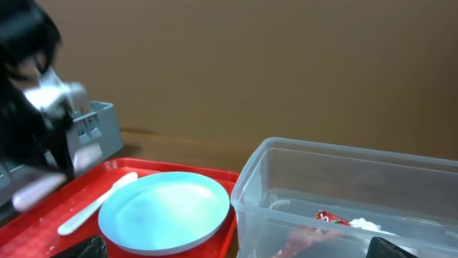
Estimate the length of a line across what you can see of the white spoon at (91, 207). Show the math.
Actual span ≈ 15.4 cm
Edge pixels: (59, 234), (136, 173)
Apparent span = sqrt((136 - 59)^2 + (234 - 173)^2) = 98 px
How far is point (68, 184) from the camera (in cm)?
44.6
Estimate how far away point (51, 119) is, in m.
0.314
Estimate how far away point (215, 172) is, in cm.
49.0
